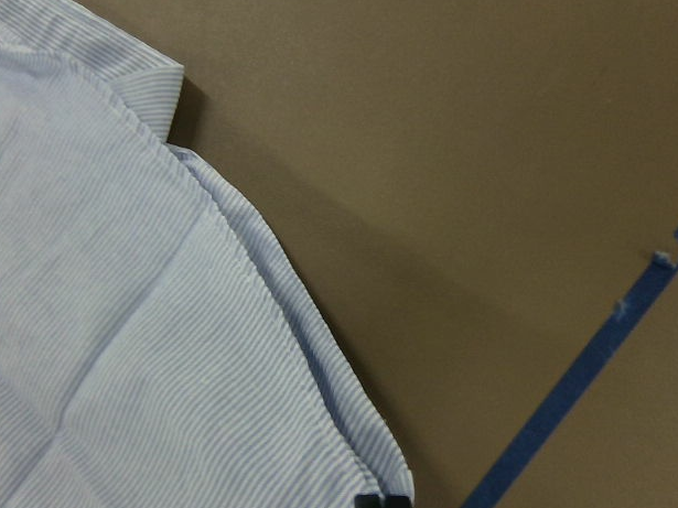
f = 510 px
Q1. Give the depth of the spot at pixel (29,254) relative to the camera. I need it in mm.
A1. About 231 millimeters from the camera.

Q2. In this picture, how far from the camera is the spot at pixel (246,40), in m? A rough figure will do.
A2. About 0.24 meters from the camera.

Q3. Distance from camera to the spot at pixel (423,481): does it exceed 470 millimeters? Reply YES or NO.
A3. NO

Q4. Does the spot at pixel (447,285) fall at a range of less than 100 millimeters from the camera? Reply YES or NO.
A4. NO

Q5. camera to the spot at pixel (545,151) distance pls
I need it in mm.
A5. Around 215 millimeters.

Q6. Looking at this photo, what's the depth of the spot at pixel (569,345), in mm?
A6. That's 207 millimeters.

